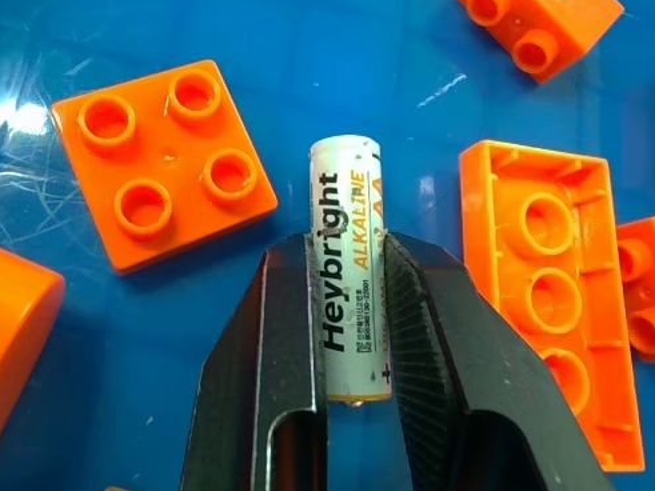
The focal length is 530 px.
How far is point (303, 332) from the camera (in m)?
0.069
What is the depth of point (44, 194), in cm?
10.4
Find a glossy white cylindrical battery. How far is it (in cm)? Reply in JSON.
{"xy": [347, 260], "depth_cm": 9.9}
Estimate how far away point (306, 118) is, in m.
0.124
